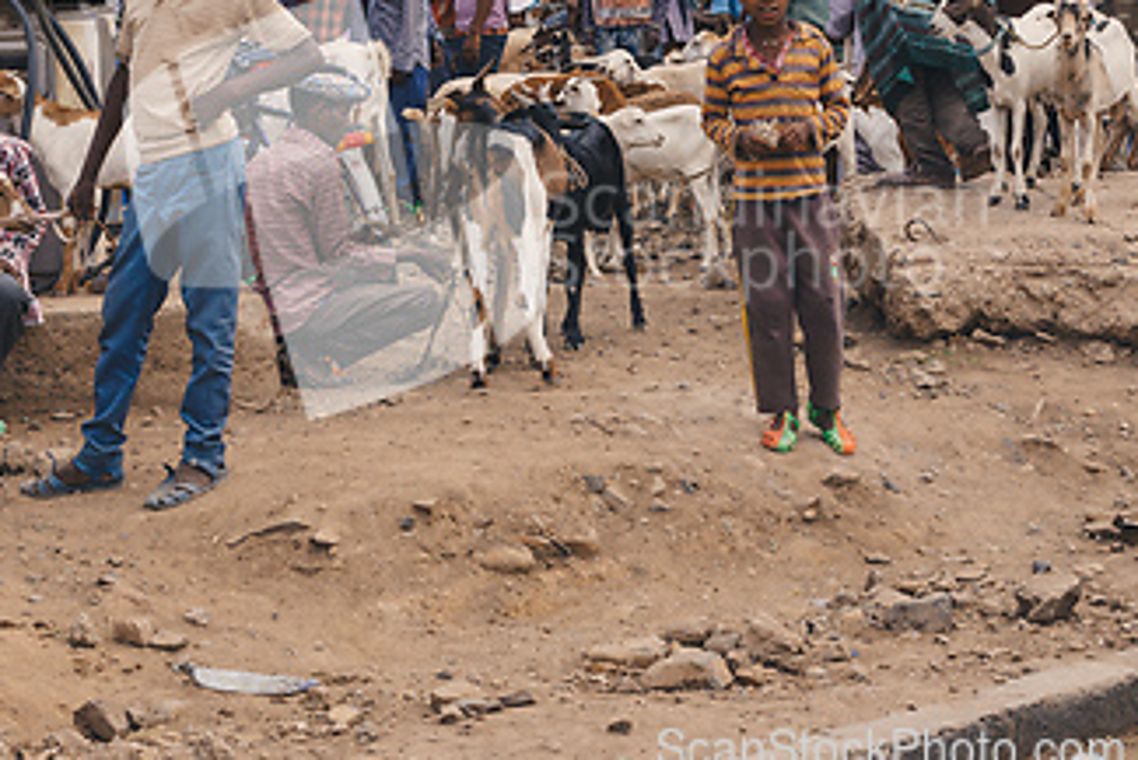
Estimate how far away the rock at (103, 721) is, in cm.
450.8
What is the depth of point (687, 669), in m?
4.932
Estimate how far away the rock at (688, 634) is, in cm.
533.6
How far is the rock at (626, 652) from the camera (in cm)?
509.8
